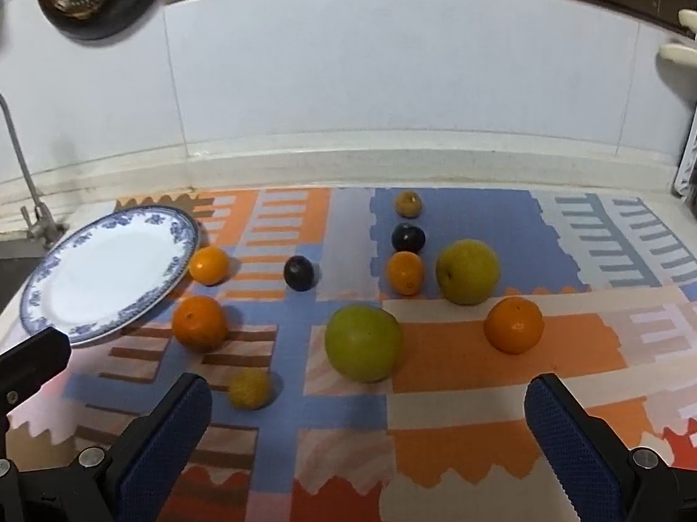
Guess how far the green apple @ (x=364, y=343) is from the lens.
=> approx. 218mm
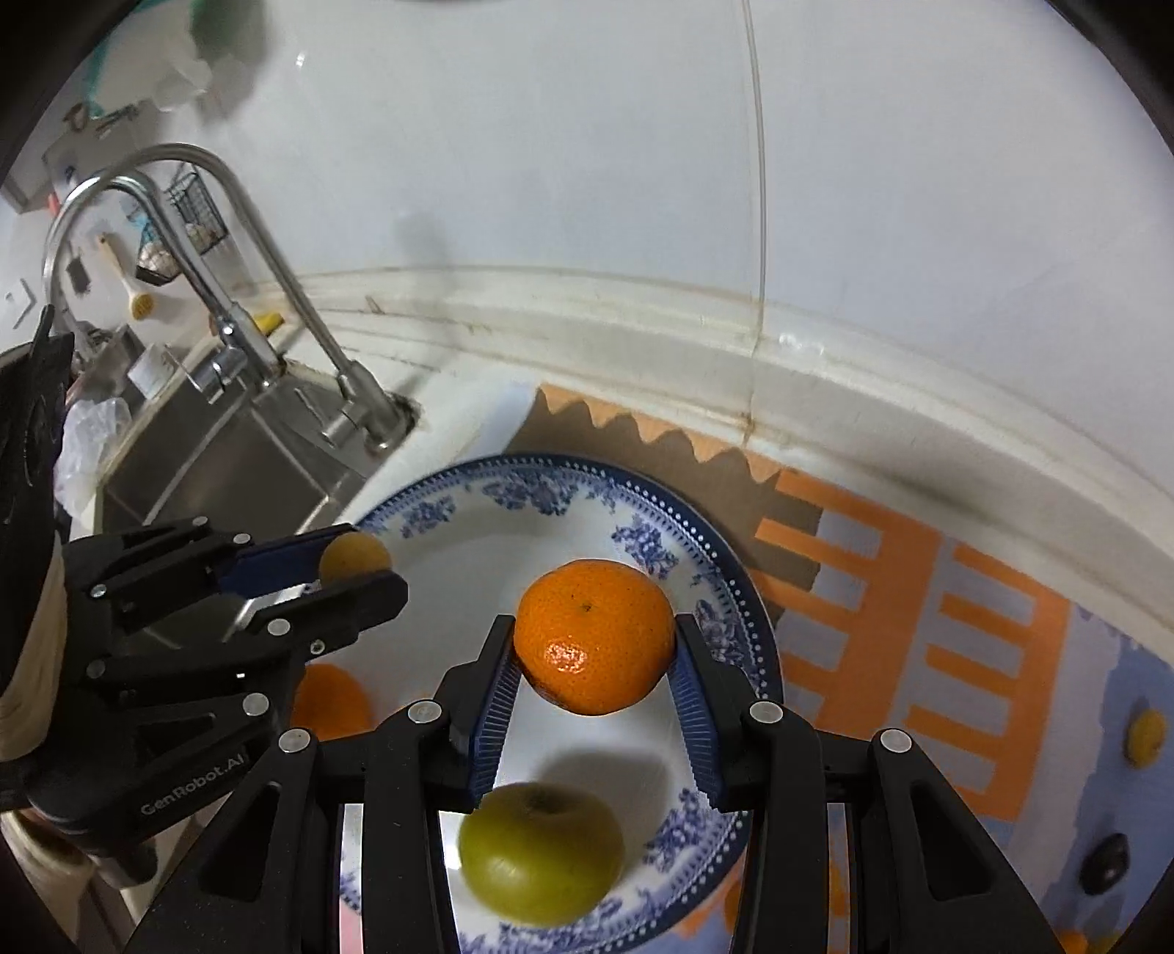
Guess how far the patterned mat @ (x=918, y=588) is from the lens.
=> approx. 146mm
